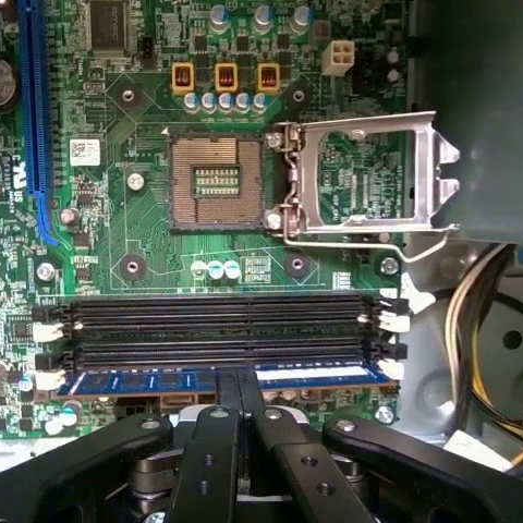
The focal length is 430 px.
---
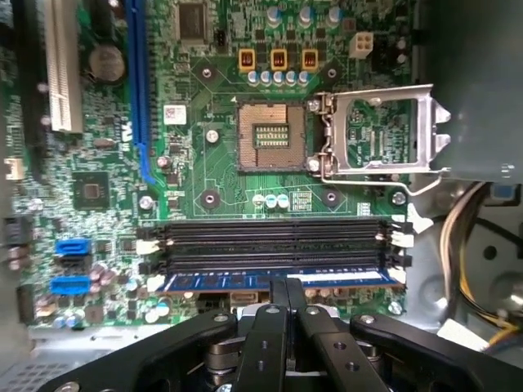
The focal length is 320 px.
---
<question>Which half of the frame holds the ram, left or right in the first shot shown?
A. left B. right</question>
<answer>A</answer>
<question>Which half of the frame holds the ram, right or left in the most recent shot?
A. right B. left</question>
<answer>A</answer>
